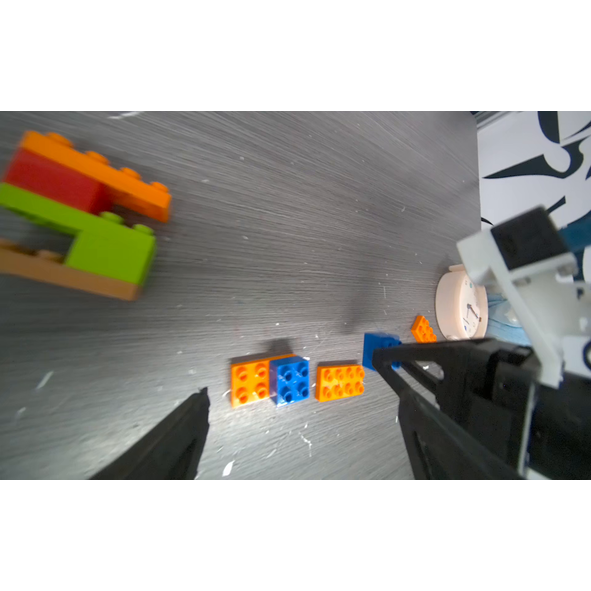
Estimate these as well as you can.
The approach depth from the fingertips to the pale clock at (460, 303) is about 24 cm.
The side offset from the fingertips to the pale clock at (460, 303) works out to 27 cm right.
